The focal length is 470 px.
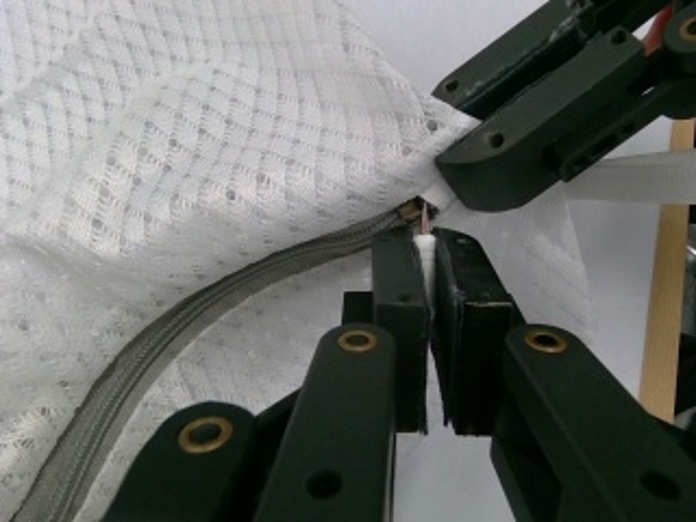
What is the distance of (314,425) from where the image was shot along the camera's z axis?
5.5cm

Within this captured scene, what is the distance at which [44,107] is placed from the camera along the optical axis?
149 millimetres

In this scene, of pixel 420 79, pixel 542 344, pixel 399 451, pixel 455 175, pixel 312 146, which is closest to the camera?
pixel 542 344

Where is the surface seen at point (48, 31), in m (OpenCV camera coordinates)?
(-0.098, -0.075, 0.159)

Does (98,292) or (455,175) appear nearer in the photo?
(455,175)

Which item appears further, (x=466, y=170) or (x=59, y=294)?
(x=59, y=294)

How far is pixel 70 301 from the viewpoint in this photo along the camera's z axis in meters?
0.125

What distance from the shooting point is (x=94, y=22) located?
0.162m

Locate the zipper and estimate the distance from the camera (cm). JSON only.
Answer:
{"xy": [183, 327], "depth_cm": 13.4}

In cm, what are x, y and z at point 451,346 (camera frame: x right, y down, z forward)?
(1.8, 1.5, 8.0)

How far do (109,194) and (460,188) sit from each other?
0.088 meters

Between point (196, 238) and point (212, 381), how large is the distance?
42 millimetres

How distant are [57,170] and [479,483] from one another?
159 millimetres

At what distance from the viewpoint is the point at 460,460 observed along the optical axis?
149 millimetres

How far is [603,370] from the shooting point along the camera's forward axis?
0.208 ft

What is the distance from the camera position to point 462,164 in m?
0.089

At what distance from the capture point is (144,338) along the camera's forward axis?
131 mm
